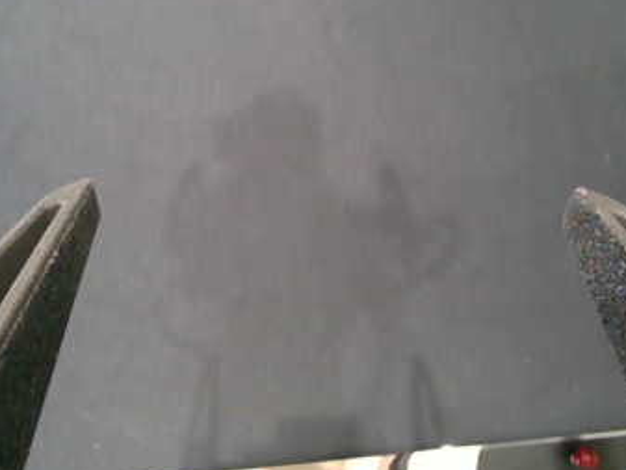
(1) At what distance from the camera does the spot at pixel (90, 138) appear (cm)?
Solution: 35.0
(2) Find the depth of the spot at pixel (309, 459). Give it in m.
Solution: 0.309
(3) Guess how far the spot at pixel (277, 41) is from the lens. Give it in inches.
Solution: 14.4
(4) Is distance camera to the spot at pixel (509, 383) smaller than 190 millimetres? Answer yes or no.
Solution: no
